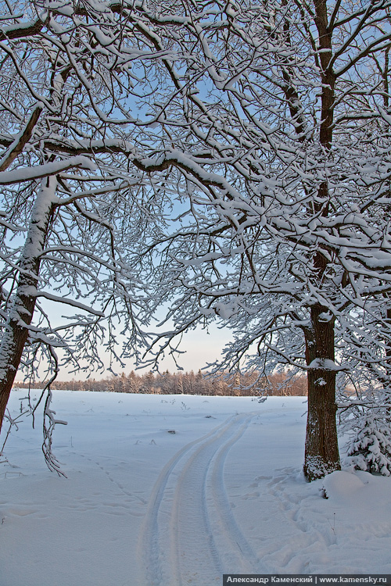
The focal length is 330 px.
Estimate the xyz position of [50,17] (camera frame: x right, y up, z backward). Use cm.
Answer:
(-119, 226, -268)

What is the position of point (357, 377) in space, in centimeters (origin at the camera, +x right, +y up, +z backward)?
(412, -216, -830)

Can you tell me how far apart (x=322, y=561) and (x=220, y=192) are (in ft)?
14.1

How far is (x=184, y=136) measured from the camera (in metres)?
3.22

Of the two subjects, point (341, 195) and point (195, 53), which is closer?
point (195, 53)

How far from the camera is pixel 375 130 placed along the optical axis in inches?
227

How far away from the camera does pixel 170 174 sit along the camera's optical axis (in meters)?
5.25

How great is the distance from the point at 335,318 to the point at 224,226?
112 inches

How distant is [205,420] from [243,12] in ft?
56.4

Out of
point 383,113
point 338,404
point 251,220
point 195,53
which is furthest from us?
point 338,404

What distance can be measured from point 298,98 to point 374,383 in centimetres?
651

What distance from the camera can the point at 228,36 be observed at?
11.0ft

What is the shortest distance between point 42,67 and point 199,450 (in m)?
9.72

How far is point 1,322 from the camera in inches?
181

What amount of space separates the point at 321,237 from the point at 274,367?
18.6 ft

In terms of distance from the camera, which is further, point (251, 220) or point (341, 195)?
point (341, 195)

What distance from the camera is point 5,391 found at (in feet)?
13.9

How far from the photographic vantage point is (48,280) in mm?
6578

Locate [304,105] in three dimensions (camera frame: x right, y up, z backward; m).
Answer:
(1.81, 3.12, -5.41)

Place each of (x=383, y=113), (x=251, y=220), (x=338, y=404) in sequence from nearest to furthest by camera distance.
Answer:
(x=251, y=220)
(x=383, y=113)
(x=338, y=404)

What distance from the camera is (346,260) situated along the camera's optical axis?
395 centimetres

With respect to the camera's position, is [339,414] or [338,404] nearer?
[338,404]

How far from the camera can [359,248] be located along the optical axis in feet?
11.9
